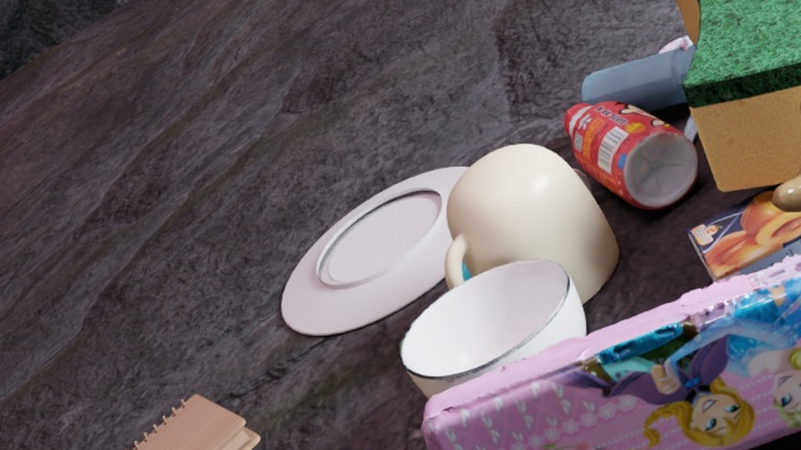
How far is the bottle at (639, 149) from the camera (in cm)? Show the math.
Edges: (564, 113), (691, 186)
True span ≈ 10.6 cm
Span in pixels = sqrt((691 - 564)^2 + (186 - 113)^2) = 146 px
Focal length ≈ 1170 px
Depth = focal length * true span / span in pixels = 1170 * 10.6 / 146 = 84.9 cm
